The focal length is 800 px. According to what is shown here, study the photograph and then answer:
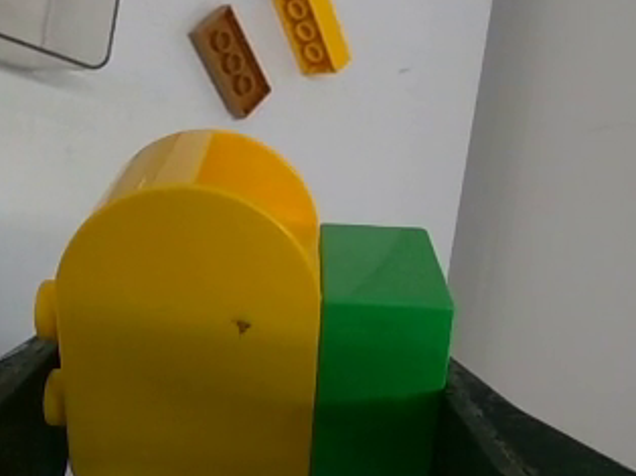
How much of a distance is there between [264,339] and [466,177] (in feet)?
2.338

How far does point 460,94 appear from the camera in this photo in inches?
29.00

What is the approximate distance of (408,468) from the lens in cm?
12.6

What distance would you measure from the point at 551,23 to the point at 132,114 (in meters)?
0.478

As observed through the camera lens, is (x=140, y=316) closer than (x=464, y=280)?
Yes

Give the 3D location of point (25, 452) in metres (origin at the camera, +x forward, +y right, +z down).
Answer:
(0.115, -0.044, 0.032)

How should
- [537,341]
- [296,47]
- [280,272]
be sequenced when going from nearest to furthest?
[280,272] < [296,47] < [537,341]

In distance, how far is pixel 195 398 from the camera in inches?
4.73

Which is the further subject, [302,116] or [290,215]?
[302,116]

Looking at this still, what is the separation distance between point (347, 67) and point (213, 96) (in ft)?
0.458

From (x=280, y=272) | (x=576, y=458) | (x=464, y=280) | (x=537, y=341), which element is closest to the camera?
(x=576, y=458)

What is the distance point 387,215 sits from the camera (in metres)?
0.663

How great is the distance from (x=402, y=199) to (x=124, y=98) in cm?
29.3

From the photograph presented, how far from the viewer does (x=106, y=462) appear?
123mm

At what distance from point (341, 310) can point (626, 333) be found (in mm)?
630

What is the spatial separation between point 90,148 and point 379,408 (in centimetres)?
34.9

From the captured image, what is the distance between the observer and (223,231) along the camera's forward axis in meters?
0.111

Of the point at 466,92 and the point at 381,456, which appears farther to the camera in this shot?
the point at 466,92

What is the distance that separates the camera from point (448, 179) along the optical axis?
0.732 m

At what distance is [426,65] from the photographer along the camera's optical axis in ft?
2.257

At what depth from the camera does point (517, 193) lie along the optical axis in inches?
30.35

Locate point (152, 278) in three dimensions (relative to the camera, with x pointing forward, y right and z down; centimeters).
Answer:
(11.3, -2.4, 0.6)

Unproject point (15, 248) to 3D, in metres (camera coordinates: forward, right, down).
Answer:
(0.405, -0.157, 0.005)
